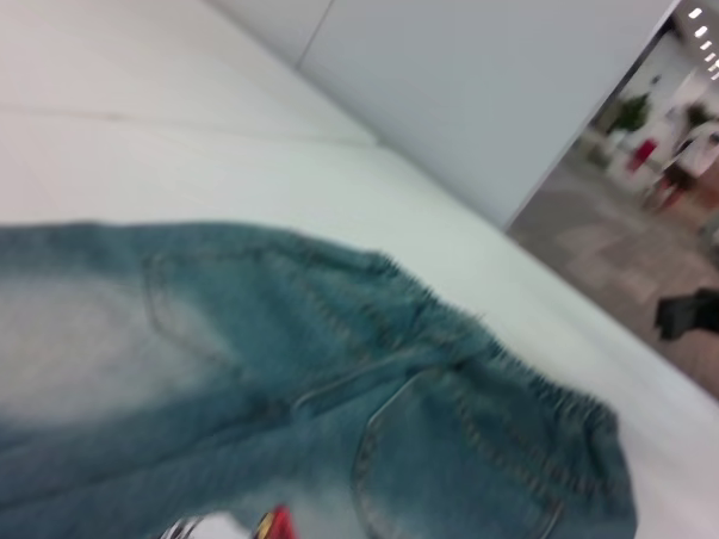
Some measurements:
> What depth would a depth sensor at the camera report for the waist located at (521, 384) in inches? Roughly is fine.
21
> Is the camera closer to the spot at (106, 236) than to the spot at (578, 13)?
yep
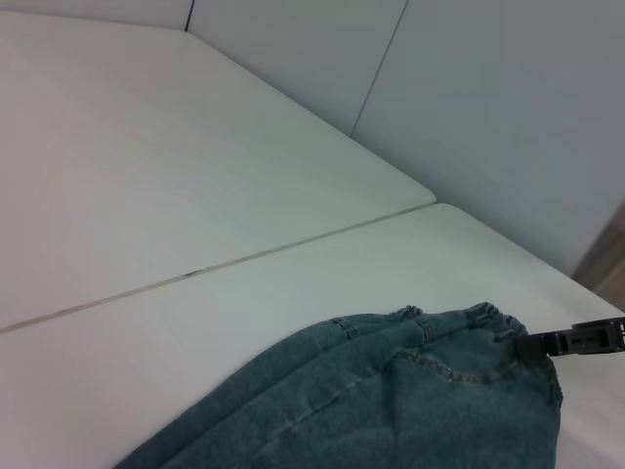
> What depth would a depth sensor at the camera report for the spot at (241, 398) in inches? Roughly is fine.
15
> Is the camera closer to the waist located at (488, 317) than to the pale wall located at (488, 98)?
yep
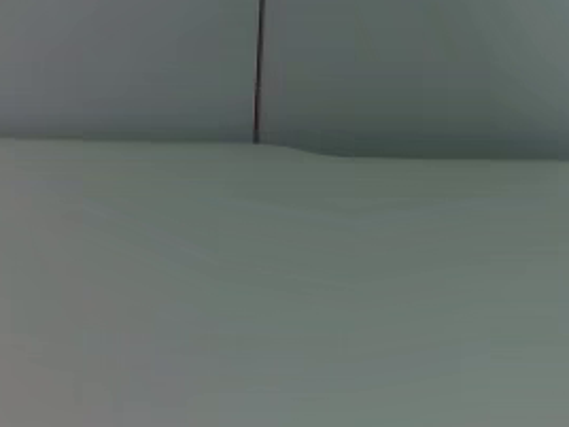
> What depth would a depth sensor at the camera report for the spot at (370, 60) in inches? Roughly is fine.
34
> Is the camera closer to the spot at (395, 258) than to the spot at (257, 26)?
yep
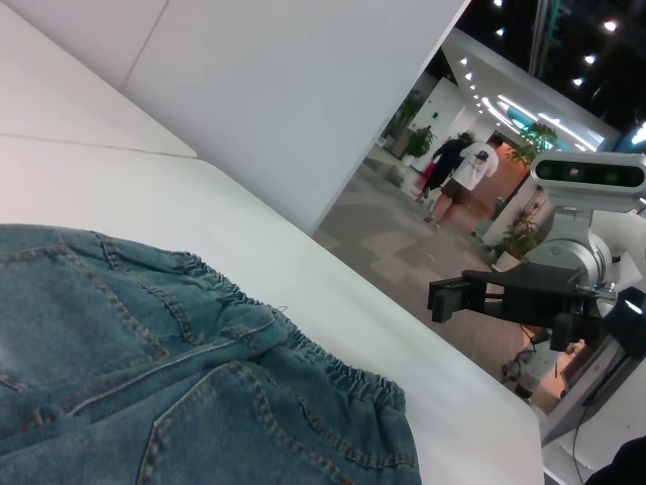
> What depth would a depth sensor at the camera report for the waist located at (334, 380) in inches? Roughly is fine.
20
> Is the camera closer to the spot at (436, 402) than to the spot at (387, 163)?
yep
